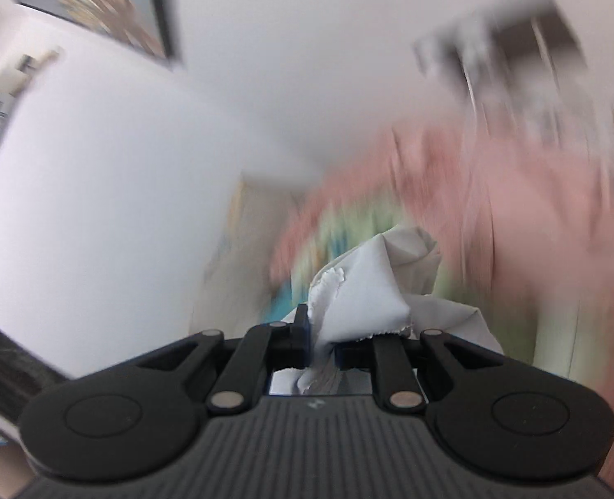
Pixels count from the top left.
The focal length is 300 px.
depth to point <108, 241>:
115.0cm
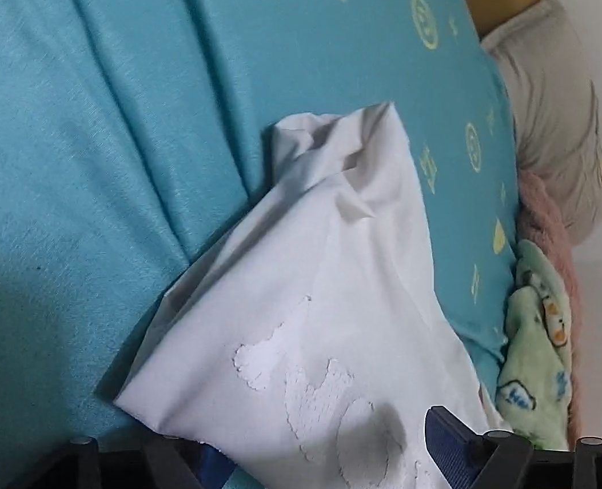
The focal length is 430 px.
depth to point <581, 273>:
123.2cm
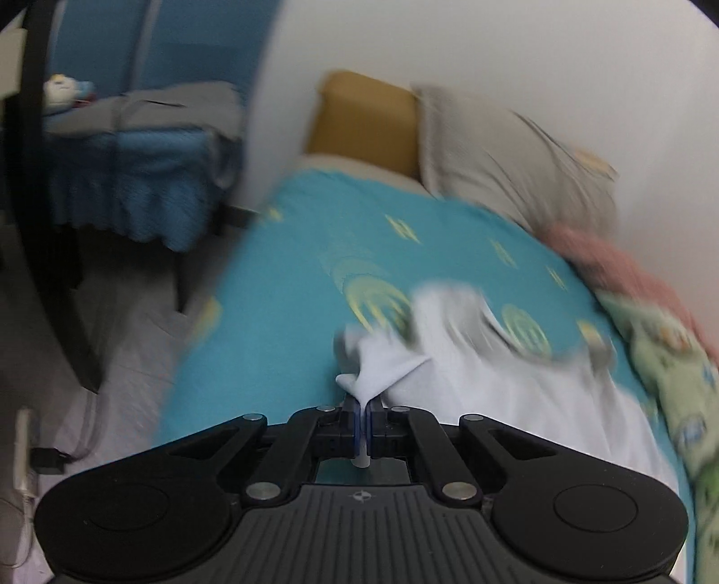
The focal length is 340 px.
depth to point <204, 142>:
47.7cm
